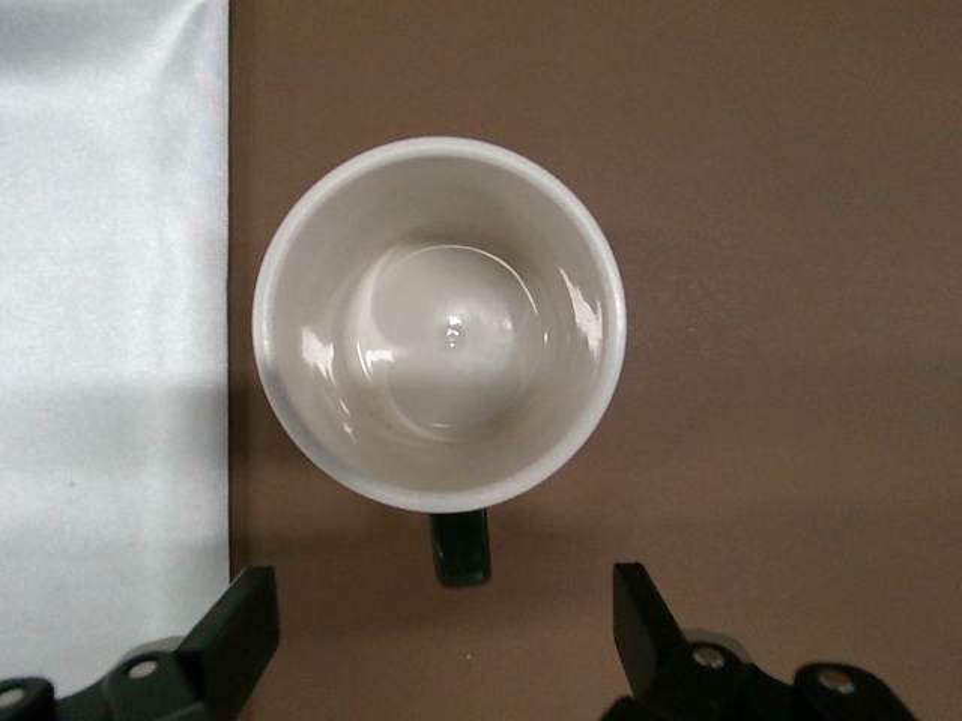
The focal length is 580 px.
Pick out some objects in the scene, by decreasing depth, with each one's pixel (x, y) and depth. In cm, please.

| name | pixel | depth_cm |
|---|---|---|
| white cloth | [113, 113] | 22.9 |
| white mug | [439, 323] | 22.8 |

